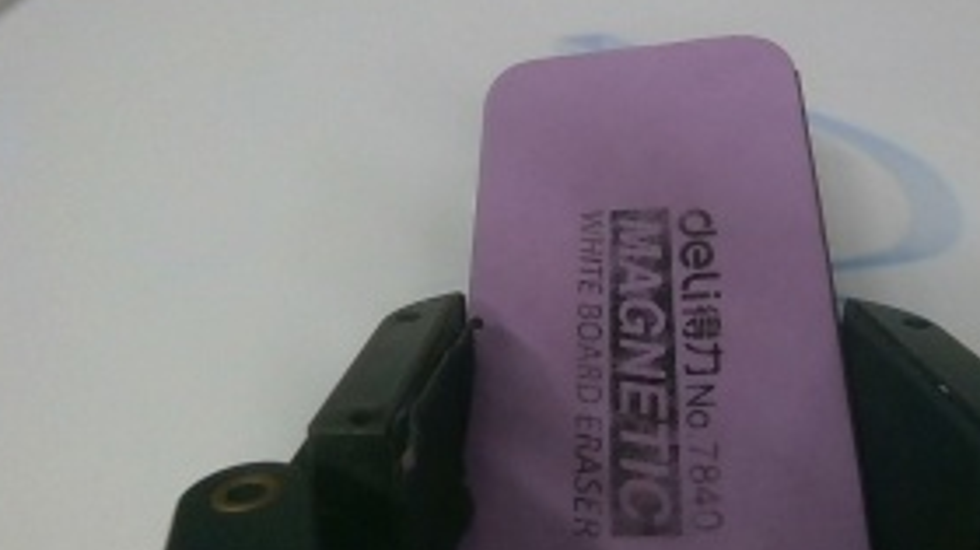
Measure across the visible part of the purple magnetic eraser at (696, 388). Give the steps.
Physical size ≈ 4.1 cm
Opposite edges: (477, 388), (841, 388)
Apparent size = 841 − 477 = 364 px
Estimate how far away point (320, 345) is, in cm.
14.2
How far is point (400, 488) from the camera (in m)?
0.068
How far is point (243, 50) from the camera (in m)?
0.180
